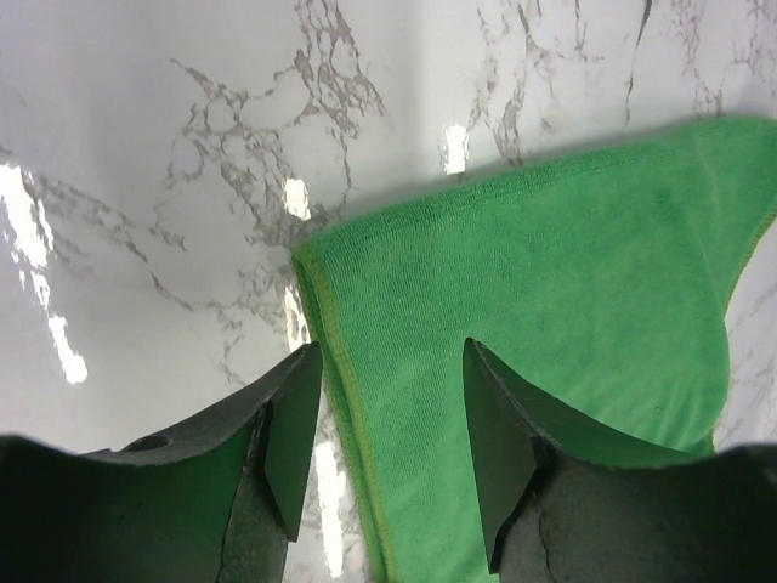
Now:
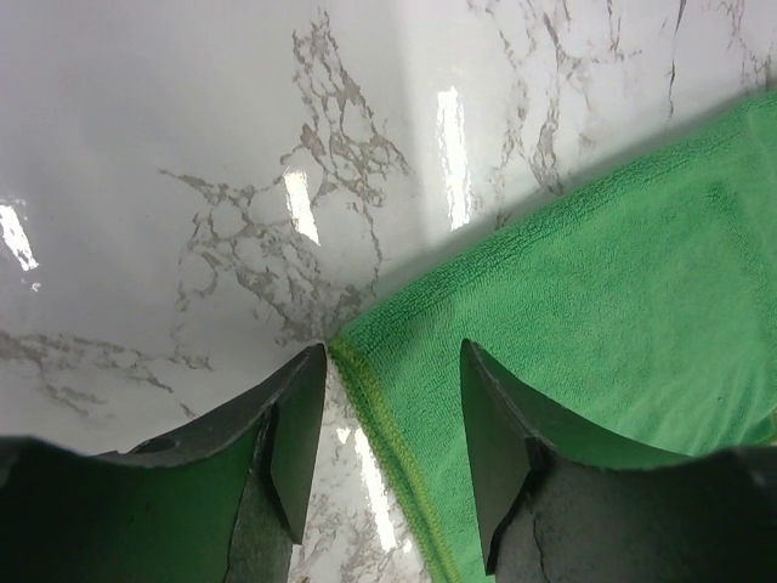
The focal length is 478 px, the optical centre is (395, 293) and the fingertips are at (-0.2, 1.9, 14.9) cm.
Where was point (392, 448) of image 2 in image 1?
[336, 364]
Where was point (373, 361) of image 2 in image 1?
[328, 267]
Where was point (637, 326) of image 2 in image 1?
[581, 310]
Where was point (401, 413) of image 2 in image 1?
[349, 331]
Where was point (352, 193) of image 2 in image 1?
[332, 120]
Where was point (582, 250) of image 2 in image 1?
[533, 221]
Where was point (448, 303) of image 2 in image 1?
[403, 233]
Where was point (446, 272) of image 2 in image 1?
[405, 206]
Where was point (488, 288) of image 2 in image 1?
[441, 230]
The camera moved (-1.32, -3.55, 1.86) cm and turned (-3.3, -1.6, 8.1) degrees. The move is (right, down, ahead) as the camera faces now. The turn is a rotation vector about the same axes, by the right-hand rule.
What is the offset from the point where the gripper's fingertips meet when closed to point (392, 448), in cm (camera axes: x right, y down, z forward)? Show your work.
Match in image 1: (336, 364)
Lens distortion: small
With the camera's turn undone = (336, 364) rotated by (3.3, 1.6, -8.1) degrees = (358, 343)
Parallax in y = 343 - 448 = -105 px
Pixels from centre = 343 - 293 = 50 px
Depth = (focal length * move down - pixels from centre * move ahead) / parallax = (478 * (-3.55) - 50 * 1.86) / (-105) = (-1696.9 - 93) / (-105) = -1789.9 / (-105) = 17.0 cm
Right of the camera = (x - centre x) * depth / focal length = (392 - 395) * 17.0 / 478 = -0.1 cm
Down from the camera = (y - centre y) * depth / focal length = (448 - 293) * 17.0 / 478 = 5.5 cm
Offset = (right, down, depth) - fingertips = (-0.1, 5.5, 17.0) - (-0.2, 1.9, 14.9) = (0.1, 3.6, 2.1) cm
Between the fingers? no
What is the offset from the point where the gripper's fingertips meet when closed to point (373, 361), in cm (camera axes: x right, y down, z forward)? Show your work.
Match in image 1: (328, 267)
Lens distortion: small
With the camera's turn undone = (328, 267) rotated by (3.3, 1.6, -8.1) degrees = (336, 248)
Parallax in y = 248 - 361 = -113 px
Pixels from centre = 248 - 293 = -45 px
Depth = (focal length * move down - pixels from centre * move ahead) / parallax = (478 * (-3.55) - (-45) * 1.86) / (-113) = (-1696.9 - (-83.7)) / (-113) = -1613.2 / (-113) = 14.3 cm
Right of the camera = (x - centre x) * depth / focal length = (373 - 395) * 14.3 / 478 = -0.7 cm
Down from the camera = (y - centre y) * depth / focal length = (361 - 293) * 14.3 / 478 = 2.0 cm
Offset = (right, down, depth) - fingertips = (-0.7, 2.0, 14.3) - (-0.2, 1.9, 14.9) = (-0.5, 0.1, -0.6) cm
Between the fingers? yes
